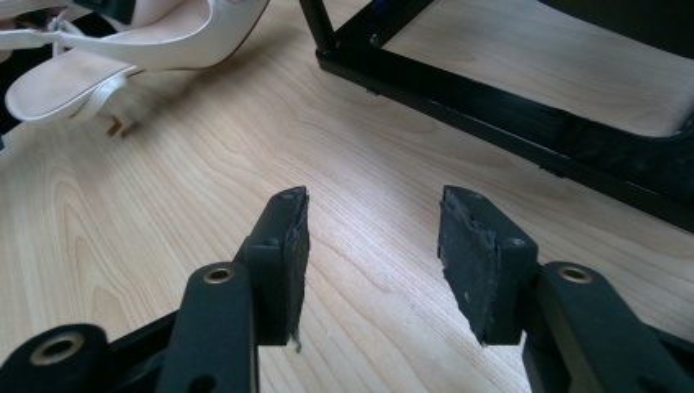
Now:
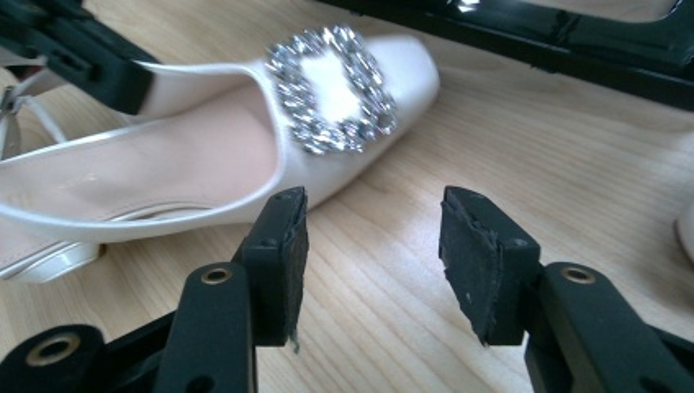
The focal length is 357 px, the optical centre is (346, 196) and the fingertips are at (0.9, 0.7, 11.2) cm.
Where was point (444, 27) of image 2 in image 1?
[452, 117]
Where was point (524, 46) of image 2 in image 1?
[532, 148]
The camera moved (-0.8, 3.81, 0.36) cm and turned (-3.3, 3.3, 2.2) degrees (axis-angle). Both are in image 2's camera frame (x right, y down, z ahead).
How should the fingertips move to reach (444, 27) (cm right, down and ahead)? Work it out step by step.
Match in image 1: (452, 117)
Lens distortion: small
Without the rotation = (452, 117) rotated by (3.3, -3.3, -2.2) degrees = (428, 93)
Shift in y = 93 − 27 = 66 px
Pixels from centre = 93 − 196 = -103 px
Depth = (focal length × move down − pixels from centre × move ahead) ÷ shift = (357 × 3.81 − (-103) × 0.36) ÷ 66 = (1360.17 − (-37.08)) ÷ 66 = 1397.25 ÷ 66 = 21.2 cm
Right of the camera = (x − centre x) × depth ÷ focal length = (444 − 346) × 21.2 ÷ 357 = 5.8 cm
Down from the camera = (y − centre y) × depth ÷ focal length = (27 − 196) × 21.2 ÷ 357 = -10.0 cm
Offset = (right, down, depth) − fingertips = (5.8, -10.0, 21.2) − (0.9, 0.7, 11.2) = (4.9, -10.7, 10.0) cm
If I closed now, would that point be between the fingertips? no
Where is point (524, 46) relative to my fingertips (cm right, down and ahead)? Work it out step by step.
Match in image 1: (532, 148)
Lens distortion: small
Without the rotation = (532, 148) rotated by (3.3, -3.3, -2.2) degrees = (506, 122)
Shift in y = 122 − 46 = 76 px
Pixels from centre = 122 − 196 = -74 px
Depth = (focal length × move down − pixels from centre × move ahead) ÷ shift = (357 × 3.81 − (-74) × 0.36) ÷ 76 = (1360.17 − (-26.64)) ÷ 76 = 1386.81 ÷ 76 = 18.2 cm
Right of the camera = (x − centre x) × depth ÷ focal length = (524 − 346) × 18.2 ÷ 357 = 9.1 cm
Down from the camera = (y − centre y) × depth ÷ focal length = (46 − 196) × 18.2 ÷ 357 = -7.6 cm
Offset = (right, down, depth) − fingertips = (9.1, -7.6, 18.2) − (0.9, 0.7, 11.2) = (8.2, -8.3, 7.0) cm
If I closed now, would that point be between the fingertips? no
